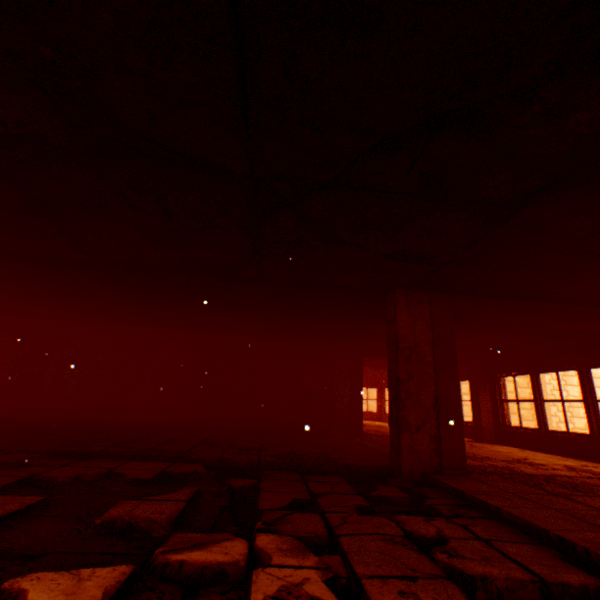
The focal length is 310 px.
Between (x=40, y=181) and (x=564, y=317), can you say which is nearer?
(x=40, y=181)

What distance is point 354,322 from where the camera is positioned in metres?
7.29

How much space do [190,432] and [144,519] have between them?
5.23m

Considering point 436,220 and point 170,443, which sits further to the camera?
point 170,443

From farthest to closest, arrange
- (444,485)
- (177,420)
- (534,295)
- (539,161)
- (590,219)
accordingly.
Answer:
(177,420) > (534,295) > (444,485) > (590,219) > (539,161)

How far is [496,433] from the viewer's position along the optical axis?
31.2 ft

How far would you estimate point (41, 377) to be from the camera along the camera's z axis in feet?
28.6

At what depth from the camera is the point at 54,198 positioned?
3.35 m

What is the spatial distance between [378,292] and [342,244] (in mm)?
1833

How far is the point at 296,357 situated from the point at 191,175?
7394 mm

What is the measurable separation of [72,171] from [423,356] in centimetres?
489

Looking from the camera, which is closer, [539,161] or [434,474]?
[539,161]

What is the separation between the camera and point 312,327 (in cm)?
812

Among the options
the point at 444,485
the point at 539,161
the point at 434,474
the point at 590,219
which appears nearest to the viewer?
the point at 539,161

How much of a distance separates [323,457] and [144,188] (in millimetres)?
4452

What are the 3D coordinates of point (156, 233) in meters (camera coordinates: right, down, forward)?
(-1.81, -0.83, 3.94)

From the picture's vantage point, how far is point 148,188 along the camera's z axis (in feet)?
10.1

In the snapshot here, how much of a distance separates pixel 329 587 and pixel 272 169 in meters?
2.75

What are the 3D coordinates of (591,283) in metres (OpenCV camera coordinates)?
(4.13, -0.23, 4.47)

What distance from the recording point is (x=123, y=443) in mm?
5030

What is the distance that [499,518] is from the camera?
2.86 metres

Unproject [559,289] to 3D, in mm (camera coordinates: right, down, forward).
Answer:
(3901, -156, 4738)

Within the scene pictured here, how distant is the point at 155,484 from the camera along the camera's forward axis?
3383 mm
